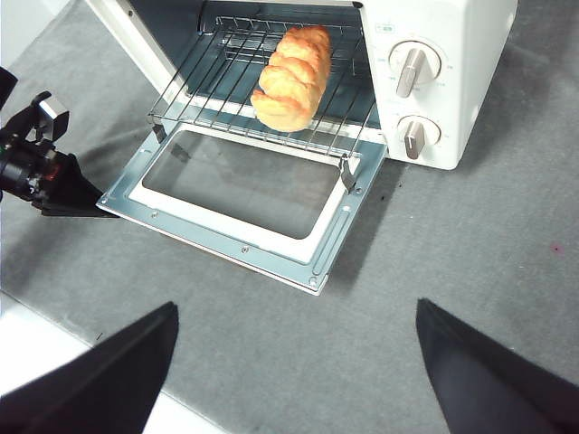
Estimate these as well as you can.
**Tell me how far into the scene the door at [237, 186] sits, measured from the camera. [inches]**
About 19.0 inches.

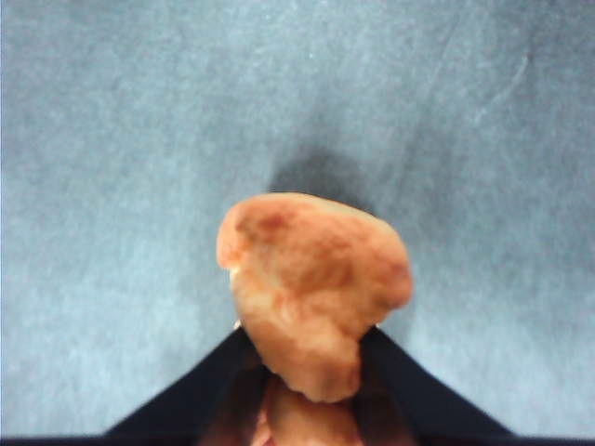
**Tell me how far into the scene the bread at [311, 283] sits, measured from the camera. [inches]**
About 3.6 inches.

